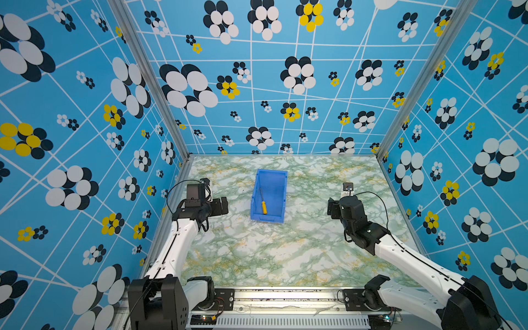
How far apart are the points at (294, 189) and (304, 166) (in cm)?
17.4
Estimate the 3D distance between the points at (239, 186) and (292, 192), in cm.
28.4
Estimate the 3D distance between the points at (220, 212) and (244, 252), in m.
0.231
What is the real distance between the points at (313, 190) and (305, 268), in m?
0.393
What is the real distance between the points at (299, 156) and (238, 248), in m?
0.633
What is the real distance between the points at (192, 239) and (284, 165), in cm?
73.5
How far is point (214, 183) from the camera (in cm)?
109.9
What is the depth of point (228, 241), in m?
0.901
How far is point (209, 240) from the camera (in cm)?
90.1
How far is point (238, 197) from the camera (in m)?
1.040
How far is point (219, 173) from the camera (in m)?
1.140
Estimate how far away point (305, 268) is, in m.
0.822
